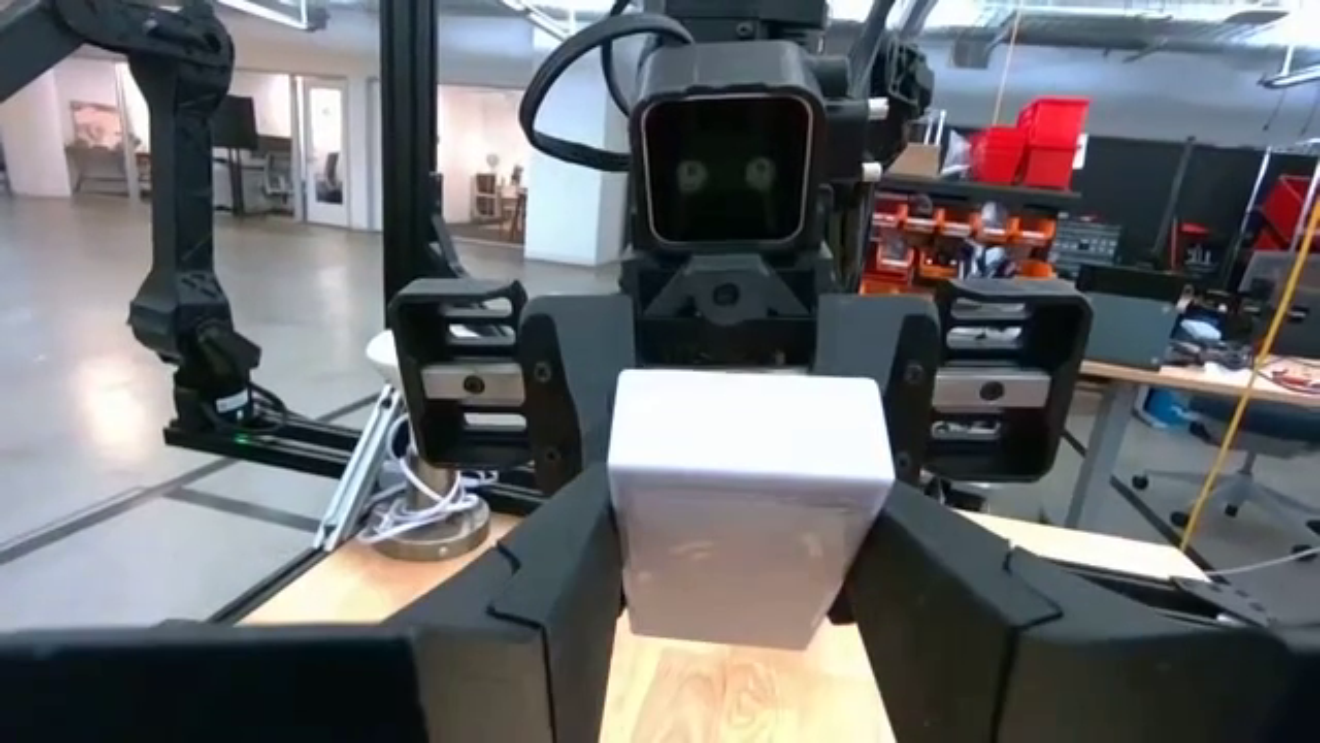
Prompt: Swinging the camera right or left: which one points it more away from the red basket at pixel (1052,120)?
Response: left

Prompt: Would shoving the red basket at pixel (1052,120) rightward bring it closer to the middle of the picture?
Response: no

